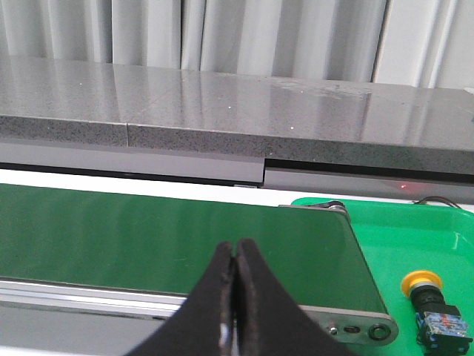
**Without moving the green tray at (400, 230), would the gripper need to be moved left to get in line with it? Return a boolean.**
False

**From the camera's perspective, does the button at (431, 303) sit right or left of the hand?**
Right.

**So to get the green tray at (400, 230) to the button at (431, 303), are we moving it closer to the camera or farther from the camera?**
Closer.

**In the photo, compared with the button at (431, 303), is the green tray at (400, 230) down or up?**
Up.

